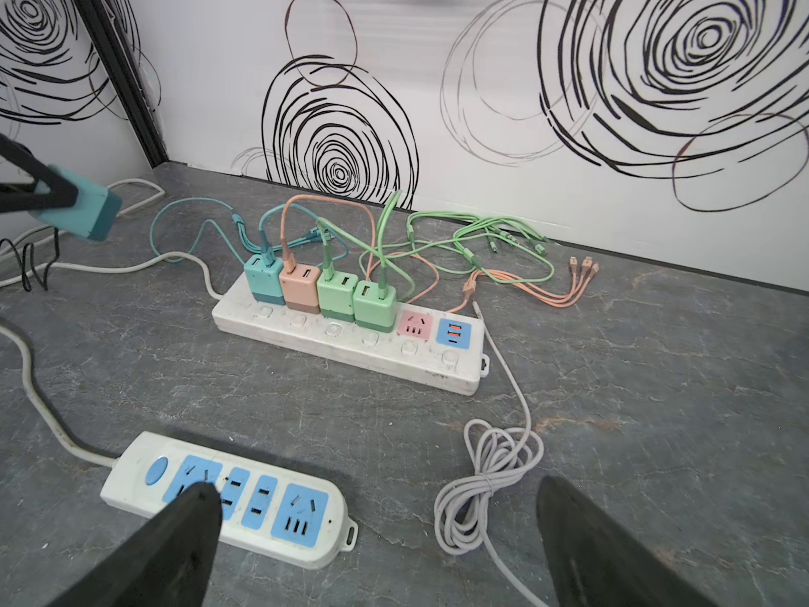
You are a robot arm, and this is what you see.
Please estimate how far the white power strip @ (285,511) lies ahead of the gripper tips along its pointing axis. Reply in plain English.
Along the gripper's pointing direction, the white power strip @ (285,511) lies ahead of the fingertips by 3.8 inches.
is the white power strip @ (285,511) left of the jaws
Yes
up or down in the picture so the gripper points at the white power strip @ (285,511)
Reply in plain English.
To line up on the white power strip @ (285,511), the camera view shows the gripper should go down.
